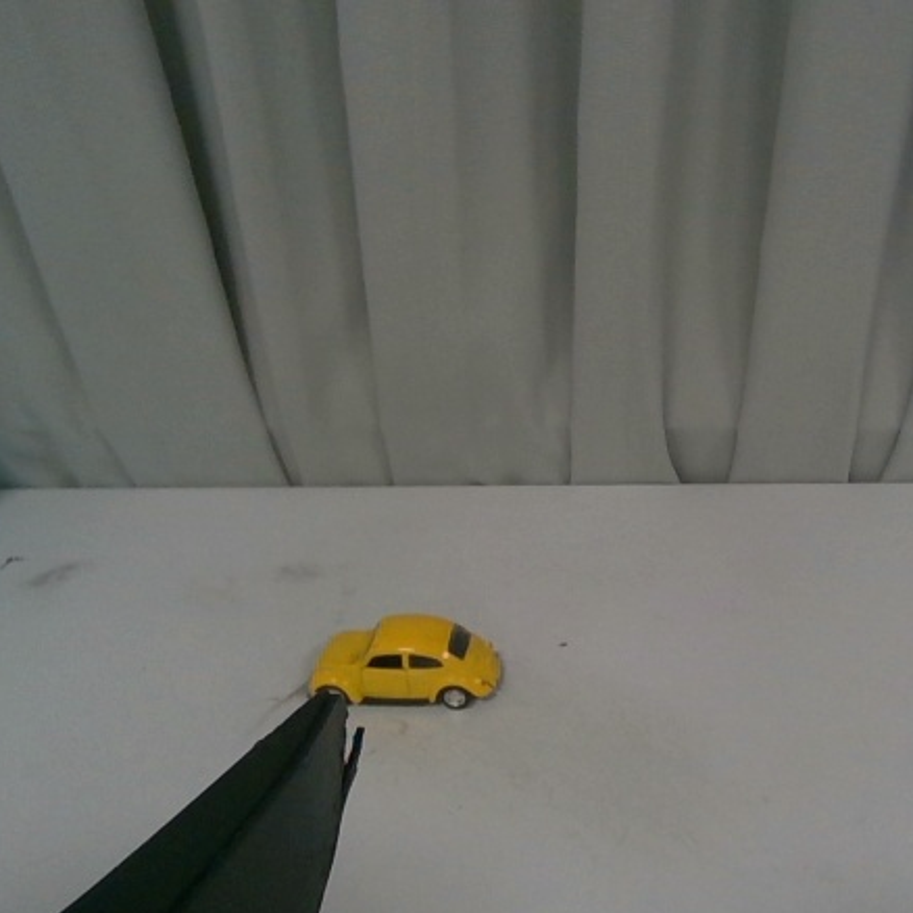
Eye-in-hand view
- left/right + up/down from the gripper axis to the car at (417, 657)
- The alignment correction needed for the car at (417, 657) in the end effector's frame is 3.7 in to the left and 8.4 in down.
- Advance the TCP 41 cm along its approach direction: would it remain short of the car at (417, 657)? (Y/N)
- N
